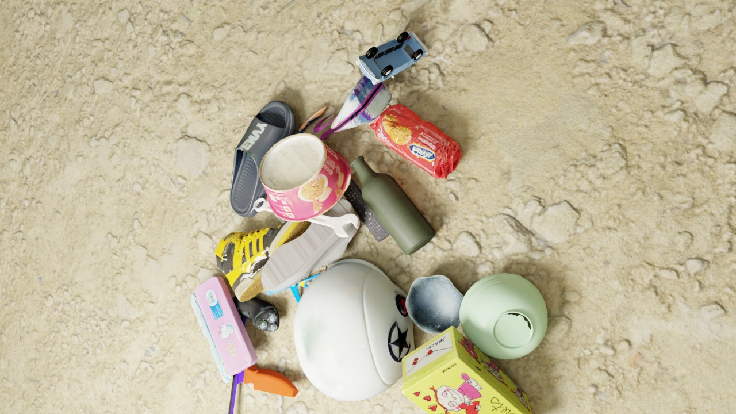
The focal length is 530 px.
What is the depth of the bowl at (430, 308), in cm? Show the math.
Opposite edges: (434, 275), (434, 334)
Physical size parallel to the image plane ≈ 10.9 cm
Size in pixels = 334 - 275 = 59 px
Depth = focal length · physical size / size in pixels = 530 · 10.9 / 59 = 97.9 cm
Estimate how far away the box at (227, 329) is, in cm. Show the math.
Opposite edges: (204, 281), (241, 372)
Physical size parallel to the image plane ≈ 21.5 cm
Size in pixels = √((241 - 204)² + (372 - 281)²) = 98 px
Depth = focal length · physical size / size in pixels = 530 · 21.5 / 98 = 116.3 cm
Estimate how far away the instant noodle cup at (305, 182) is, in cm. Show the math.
Opposite edges: (259, 174), (351, 174)
Physical size parallel to the image plane ≈ 17.8 cm
Size in pixels = 351 - 259 = 92 px
Depth = focal length · physical size / size in pixels = 530 · 17.8 / 92 = 102.5 cm
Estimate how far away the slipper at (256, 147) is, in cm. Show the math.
Opposite edges: (285, 102), (233, 210)
Physical size parallel to the image plane ≈ 25.0 cm
Size in pixels = √((285 - 233)² + (210 - 102)²) = 120 px
Depth = focal length · physical size / size in pixels = 530 · 25.0 / 120 = 110.4 cm
